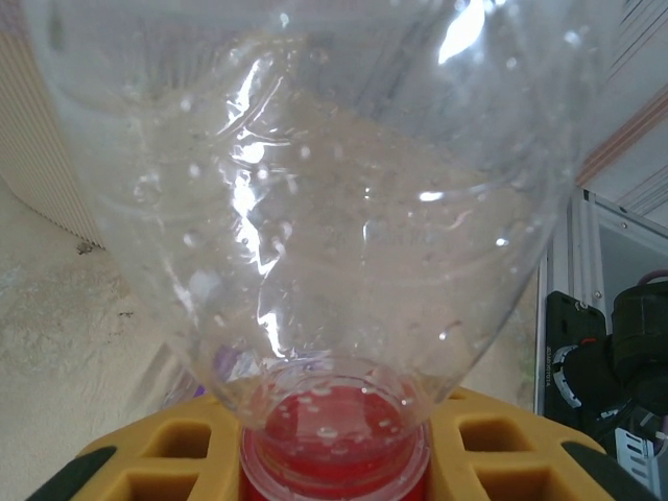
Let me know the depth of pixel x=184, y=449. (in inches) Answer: 2.8 in
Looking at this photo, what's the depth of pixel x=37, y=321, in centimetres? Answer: 30.8 cm
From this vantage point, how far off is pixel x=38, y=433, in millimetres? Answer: 274 mm
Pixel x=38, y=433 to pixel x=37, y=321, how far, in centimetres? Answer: 8.2 cm
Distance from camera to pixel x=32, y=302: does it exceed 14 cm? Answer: yes
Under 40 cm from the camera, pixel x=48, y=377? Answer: yes
